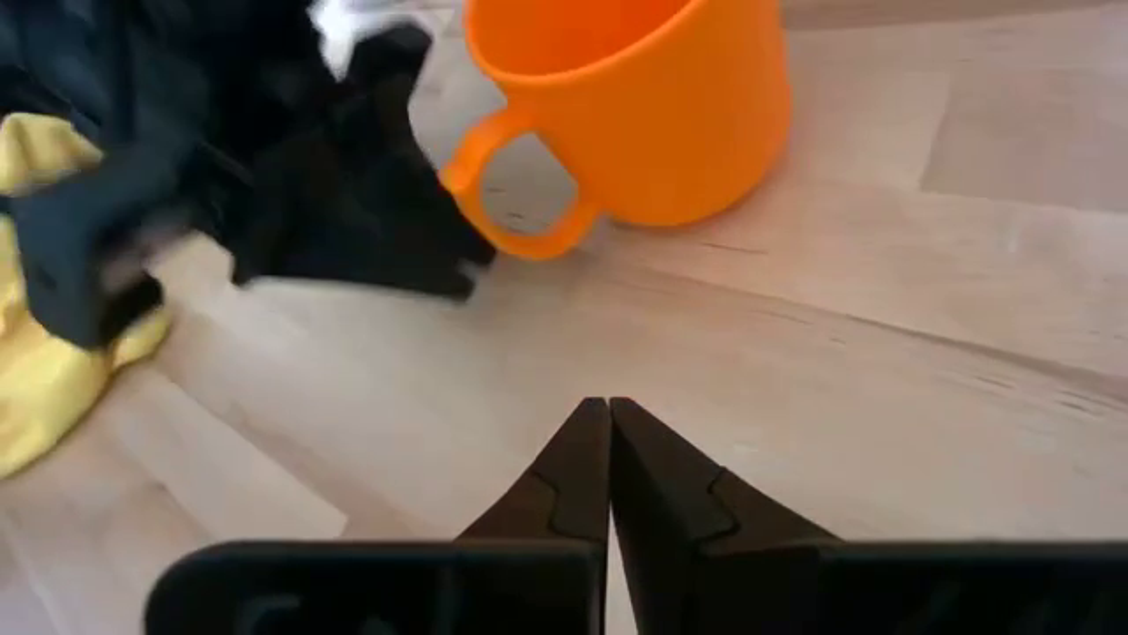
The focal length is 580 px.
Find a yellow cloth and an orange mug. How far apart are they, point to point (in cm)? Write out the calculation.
Yellow cloth: at (57, 373), depth ≈ 36.6 cm
Orange mug: at (640, 80), depth ≈ 15.4 cm
Gap across the image ≈ 35.8 cm
Depth gap = 36.6 − 15.4 = 21.2 cm
Total distance = √(gap across the image² + depth gap²) = √(35.8² + 21.2²) = 41.6 cm
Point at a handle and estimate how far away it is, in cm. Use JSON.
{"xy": [506, 124], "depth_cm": 18.5}
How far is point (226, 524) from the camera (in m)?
0.278
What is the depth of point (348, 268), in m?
0.200
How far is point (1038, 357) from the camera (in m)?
0.154
